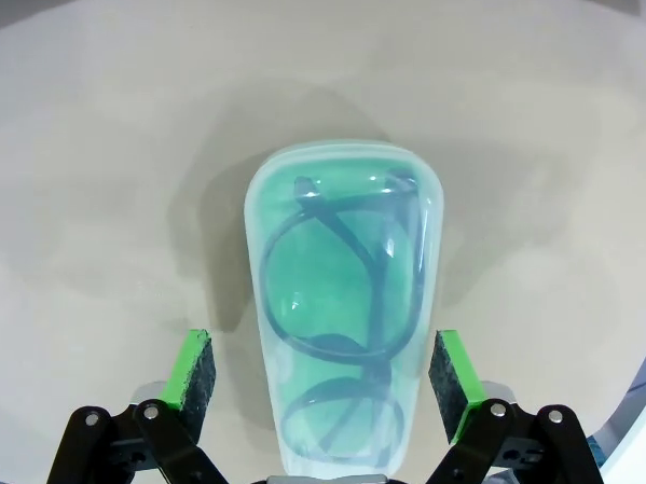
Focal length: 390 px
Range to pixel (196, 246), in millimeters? approximately 139 millimeters
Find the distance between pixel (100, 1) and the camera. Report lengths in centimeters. approximately 9.7 centimeters
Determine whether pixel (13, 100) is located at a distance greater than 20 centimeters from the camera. no
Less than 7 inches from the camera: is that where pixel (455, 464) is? yes
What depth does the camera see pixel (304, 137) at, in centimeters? approximately 12.7 centimeters
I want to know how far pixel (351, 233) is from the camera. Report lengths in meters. approximately 0.116 meters
